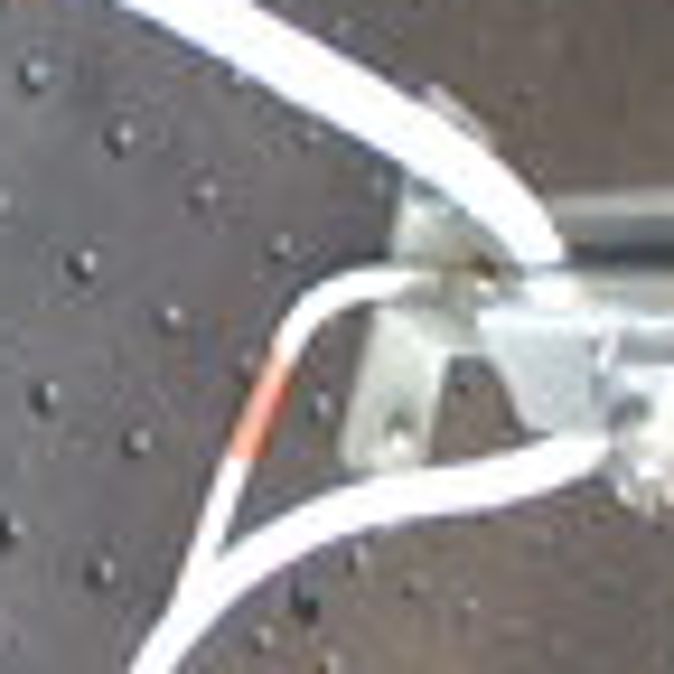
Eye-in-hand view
What is the true 3D distance from the point at (238,435) to the point at (622,575)? Round it.

18 cm

Compute the depth of the point at (622,575) in camera coordinates. Round it.

36 cm

Report the depth value at the point at (285,248). Round it.

26 cm

Estimate the camera's range to the point at (379,313). Round it.

28 cm

Which of the point at (126,603) and the point at (631,585) is the camera farther from?

The point at (631,585)

